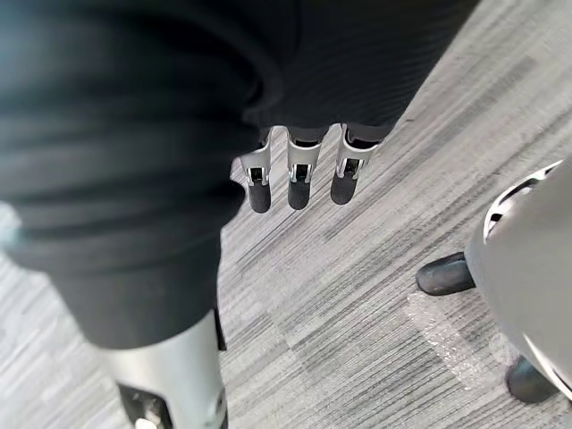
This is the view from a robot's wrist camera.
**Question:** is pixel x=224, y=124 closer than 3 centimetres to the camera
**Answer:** No.

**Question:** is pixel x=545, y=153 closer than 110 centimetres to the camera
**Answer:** Yes.

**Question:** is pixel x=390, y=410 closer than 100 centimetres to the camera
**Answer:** Yes.

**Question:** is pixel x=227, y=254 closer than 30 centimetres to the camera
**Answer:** No.

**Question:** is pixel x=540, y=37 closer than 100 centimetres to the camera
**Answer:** Yes.

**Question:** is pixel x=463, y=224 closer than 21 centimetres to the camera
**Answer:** No.

